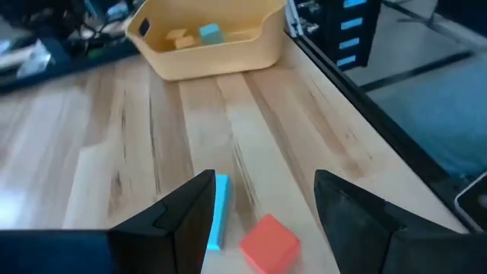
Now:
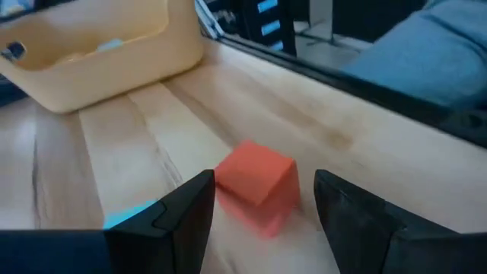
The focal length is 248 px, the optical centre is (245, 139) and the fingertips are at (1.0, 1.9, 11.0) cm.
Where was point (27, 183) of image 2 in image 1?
[147, 131]
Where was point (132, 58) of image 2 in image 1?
[227, 54]
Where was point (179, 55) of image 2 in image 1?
[261, 57]
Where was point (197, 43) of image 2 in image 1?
[277, 47]
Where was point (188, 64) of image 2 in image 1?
[266, 65]
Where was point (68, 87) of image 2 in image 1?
[177, 66]
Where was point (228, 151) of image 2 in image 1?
[279, 154]
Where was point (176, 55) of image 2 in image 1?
[259, 57]
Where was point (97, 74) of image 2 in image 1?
[199, 61]
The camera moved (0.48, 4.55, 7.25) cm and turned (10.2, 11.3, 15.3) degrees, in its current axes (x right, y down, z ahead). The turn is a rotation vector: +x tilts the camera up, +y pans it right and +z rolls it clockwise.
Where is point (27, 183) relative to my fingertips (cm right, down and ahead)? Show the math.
Match in image 1: (147, 131)
Lens distortion: small
Corrected for the turn = (147, 131) rotated by (-10.2, -11.3, -15.3) degrees = (90, 213)
Shift in x = 90 − 27 = 63 px
Pixels from centre = 90 − 245 = -155 px
Depth = (focal length × move right − pixels from centre × move ahead) / shift = (248 × 0.48 − (-155) × 7.25) / 63 = (119.04 − (-1123.75)) / 63 = 1242.79 / 63 = 19.7 cm
Right of the camera ≈ -17.6 cm
Down from the camera ≈ 3.6 cm
Offset = (right, down, depth) − fingertips = (-17.6, 3.6, 19.7) − (1.0, 1.9, 11.0) = (-18.6, 1.7, 8.7) cm
Is that point where the fingertips would close? no
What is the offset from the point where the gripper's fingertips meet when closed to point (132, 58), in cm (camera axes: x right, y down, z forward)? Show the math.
Match in image 1: (227, 54)
Lens distortion: small
Corrected for the turn = (227, 54) rotated by (-10.2, -11.3, -15.3) degrees = (162, 112)
Shift in y = 112 − 58 = 54 px
Pixels from centre = 112 − 139 = -27 px
Depth = (focal length × move down − pixels from centre × move ahead) / shift = (248 × 4.55 − (-27) × 7.25) / 54 = (1128.4 − (-195.75)) / 54 = 1324.15 / 54 = 24.5 cm
Right of the camera = (x − centre x) × depth / focal length = (132 − 245) × 24.5 / 248 = -11.2 cm
Down from the camera = (y − centre y) × depth / focal length = (58 − 139) × 24.5 / 248 = -8.0 cm
Offset = (right, down, depth) − fingertips = (-11.2, -8.0, 24.5) − (1.0, 1.9, 11.0) = (-12.2, -9.9, 13.5) cm
Is that point where the fingertips would close? no
